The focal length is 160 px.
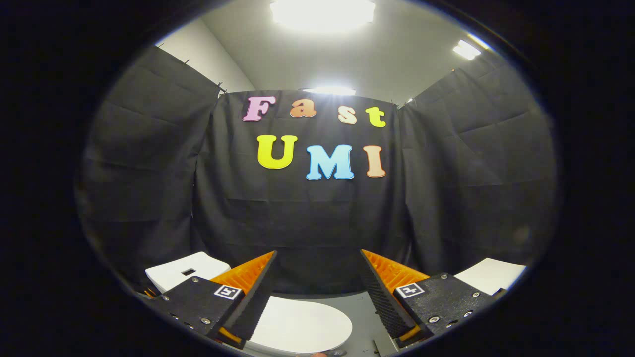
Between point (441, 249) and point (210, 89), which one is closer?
point (441, 249)

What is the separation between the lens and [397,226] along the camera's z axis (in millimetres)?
1184

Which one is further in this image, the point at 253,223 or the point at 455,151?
the point at 253,223

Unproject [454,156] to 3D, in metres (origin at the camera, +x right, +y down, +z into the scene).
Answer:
(0.845, -0.212, 0.776)

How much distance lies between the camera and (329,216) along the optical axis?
1.189 meters

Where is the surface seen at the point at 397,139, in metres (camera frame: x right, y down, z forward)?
(0.698, -0.487, 1.345)

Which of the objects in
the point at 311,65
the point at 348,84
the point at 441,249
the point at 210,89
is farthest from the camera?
the point at 348,84

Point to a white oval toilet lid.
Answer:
[297, 325]

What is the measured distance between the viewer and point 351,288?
3.659ft

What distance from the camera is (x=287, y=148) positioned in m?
1.267

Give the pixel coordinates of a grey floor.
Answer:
(364,317)

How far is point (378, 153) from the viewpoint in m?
1.320

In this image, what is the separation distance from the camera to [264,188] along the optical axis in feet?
3.840

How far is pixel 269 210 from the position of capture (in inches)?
44.95

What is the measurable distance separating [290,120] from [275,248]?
122.0 centimetres

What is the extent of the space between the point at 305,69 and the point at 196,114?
2.271 metres

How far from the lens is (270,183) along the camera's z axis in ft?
3.890

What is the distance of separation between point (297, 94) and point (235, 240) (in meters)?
1.615

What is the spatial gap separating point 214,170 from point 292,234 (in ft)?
2.768
